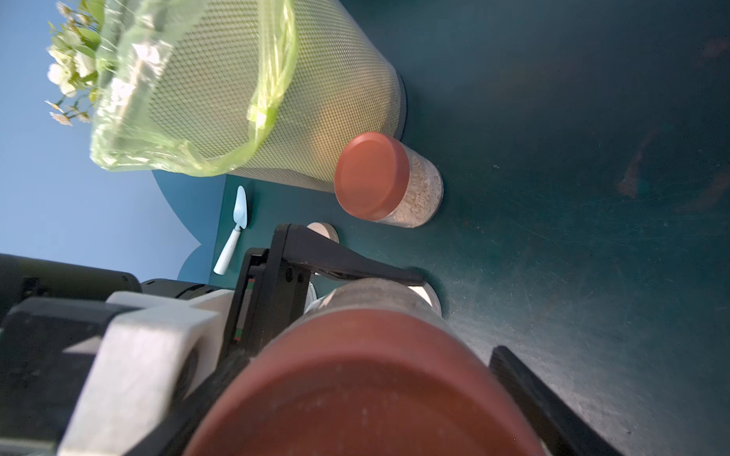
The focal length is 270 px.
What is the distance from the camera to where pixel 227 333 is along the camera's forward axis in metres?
0.127

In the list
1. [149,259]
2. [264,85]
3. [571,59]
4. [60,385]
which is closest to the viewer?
[60,385]

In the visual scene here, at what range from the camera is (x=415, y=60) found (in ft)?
1.196

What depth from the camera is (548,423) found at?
0.068 m

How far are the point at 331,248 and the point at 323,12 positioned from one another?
21.7 cm

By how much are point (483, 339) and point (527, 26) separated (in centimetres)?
31.3

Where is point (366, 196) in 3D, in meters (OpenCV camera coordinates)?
(0.001, -0.030, 0.254)

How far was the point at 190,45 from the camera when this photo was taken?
0.160 metres

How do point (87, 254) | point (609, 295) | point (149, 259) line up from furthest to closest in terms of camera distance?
point (149, 259)
point (87, 254)
point (609, 295)

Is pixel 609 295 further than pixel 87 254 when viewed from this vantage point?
No

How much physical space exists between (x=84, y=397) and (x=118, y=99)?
0.174 meters

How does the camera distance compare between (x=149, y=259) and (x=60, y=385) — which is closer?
(x=60, y=385)

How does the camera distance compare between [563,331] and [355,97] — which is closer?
[563,331]

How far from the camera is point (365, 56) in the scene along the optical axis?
0.294 metres

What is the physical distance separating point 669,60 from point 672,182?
94 mm

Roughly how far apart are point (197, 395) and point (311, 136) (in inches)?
9.36

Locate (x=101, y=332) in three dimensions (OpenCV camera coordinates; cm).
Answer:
(-6.9, 2.5, 6.9)

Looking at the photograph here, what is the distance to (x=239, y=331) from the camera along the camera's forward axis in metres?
0.129

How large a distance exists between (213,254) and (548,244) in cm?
78.5

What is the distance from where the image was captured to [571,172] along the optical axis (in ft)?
0.805

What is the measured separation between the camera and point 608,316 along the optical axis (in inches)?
8.80

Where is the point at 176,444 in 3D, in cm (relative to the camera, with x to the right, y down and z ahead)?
(-4.4, 4.6, 6.3)

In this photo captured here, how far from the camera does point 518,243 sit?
26.8 cm
